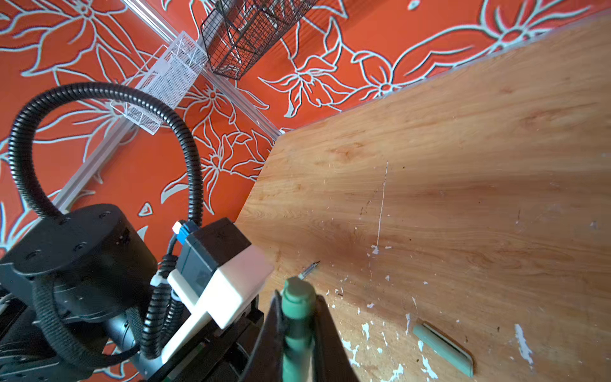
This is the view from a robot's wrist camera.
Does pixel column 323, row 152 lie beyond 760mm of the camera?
nope
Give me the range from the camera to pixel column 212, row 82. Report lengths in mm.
From where the picture was taken, pixel column 212, row 82 is about 793mm away.
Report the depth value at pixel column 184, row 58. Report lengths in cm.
Relative to the camera, pixel column 184, row 58 sits at a depth of 60.3cm.
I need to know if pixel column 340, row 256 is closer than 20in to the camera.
yep
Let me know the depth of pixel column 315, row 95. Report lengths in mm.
From where the picture was taken, pixel column 315, row 95 is about 676mm away.
